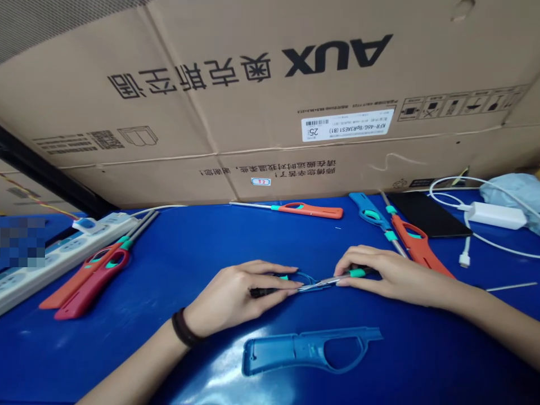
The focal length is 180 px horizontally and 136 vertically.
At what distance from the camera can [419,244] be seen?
0.880 ft

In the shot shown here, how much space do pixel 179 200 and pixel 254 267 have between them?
0.357m

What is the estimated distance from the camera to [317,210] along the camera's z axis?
1.227 ft

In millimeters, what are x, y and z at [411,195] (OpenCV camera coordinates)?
(357, -25, 429)

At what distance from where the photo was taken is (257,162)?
370 millimetres

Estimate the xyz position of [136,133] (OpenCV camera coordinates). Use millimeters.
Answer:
(-236, -164, 342)

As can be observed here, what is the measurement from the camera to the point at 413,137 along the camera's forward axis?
0.302 metres

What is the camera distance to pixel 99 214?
52.6 centimetres

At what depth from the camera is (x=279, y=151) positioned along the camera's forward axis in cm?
34.3

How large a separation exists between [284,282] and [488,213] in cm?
38.6

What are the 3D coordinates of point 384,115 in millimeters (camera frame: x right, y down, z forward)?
(183, -183, 275)

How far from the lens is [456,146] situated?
312 millimetres

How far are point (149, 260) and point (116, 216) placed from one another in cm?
19.6

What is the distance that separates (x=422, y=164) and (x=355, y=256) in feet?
0.988

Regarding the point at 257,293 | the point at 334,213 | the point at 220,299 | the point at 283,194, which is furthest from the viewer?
the point at 283,194

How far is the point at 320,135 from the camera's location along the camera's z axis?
30.8 centimetres

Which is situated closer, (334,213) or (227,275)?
(227,275)

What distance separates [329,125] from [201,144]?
234mm

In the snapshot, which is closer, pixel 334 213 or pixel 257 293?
pixel 257 293

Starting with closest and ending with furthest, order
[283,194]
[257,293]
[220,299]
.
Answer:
[220,299], [257,293], [283,194]

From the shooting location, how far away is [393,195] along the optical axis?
0.437 meters

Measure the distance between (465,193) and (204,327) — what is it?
0.603 meters

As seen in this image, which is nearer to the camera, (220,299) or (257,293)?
(220,299)
